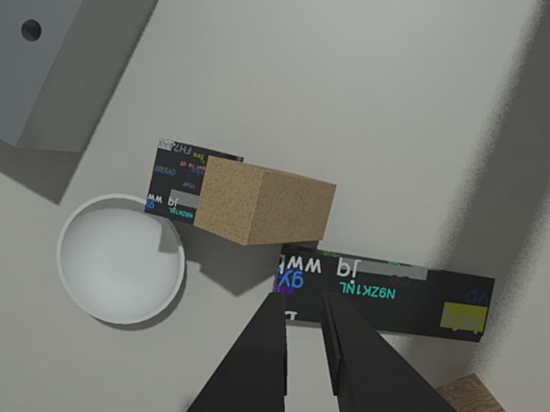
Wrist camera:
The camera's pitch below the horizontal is 83 degrees.
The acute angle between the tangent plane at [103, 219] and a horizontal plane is 38 degrees.
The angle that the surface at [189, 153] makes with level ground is 0 degrees.
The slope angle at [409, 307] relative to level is 8 degrees.
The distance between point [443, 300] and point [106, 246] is 0.264m.
